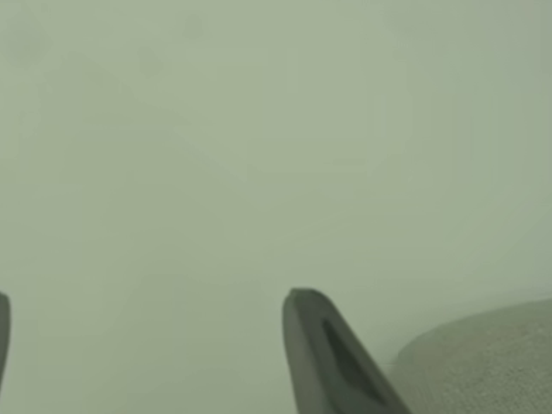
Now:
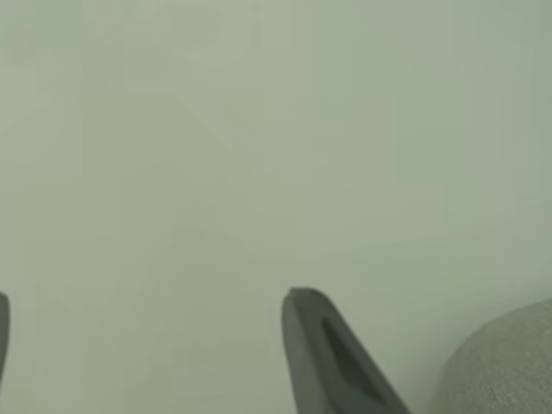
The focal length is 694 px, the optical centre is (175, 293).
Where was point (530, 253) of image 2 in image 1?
[468, 271]
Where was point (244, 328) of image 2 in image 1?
[208, 332]
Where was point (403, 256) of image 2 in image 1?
[354, 270]
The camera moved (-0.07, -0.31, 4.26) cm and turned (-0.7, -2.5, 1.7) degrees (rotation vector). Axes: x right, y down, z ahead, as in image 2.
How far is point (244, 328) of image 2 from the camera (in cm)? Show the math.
Match in image 1: (208, 332)
Lens distortion: small
With the camera's turn undone = (208, 332) rotated by (0.7, 2.5, -1.7) degrees = (239, 322)
Parallax in y = 322 - 328 = -6 px, too small to triangulate
Depth by eye ≈ 58.1 cm
